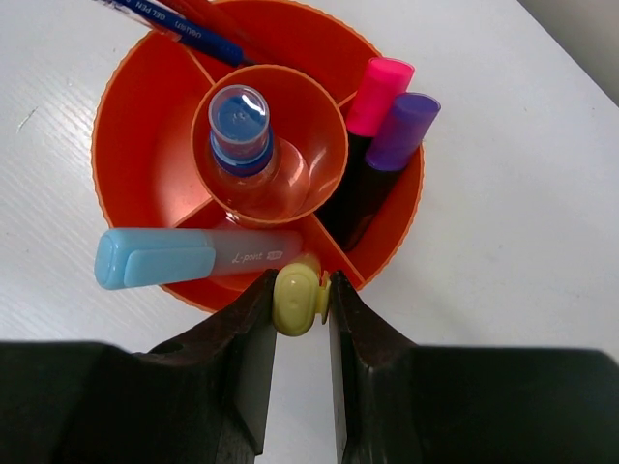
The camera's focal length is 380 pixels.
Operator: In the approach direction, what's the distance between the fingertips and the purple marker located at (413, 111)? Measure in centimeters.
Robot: That'd be 6.1 centimeters.
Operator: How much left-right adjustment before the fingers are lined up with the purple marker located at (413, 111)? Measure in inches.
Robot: 1.8 inches right or so.
